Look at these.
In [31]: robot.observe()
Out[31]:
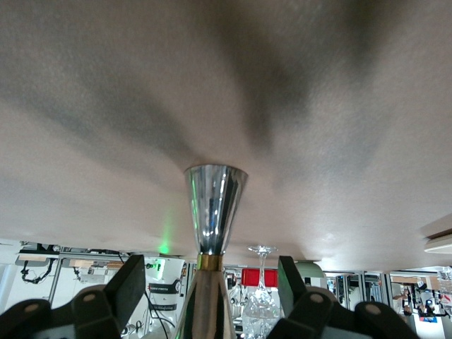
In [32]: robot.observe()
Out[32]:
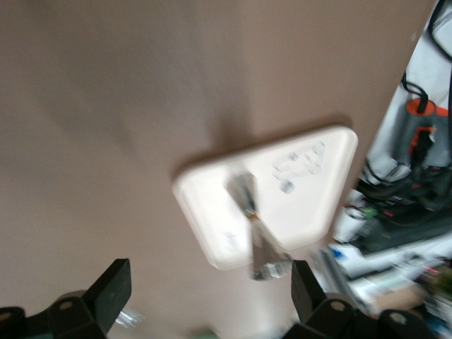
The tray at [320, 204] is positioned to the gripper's right.
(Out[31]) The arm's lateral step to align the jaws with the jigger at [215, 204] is 3 mm to the right.
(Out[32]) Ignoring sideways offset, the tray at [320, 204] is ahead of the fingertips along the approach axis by 291 mm.
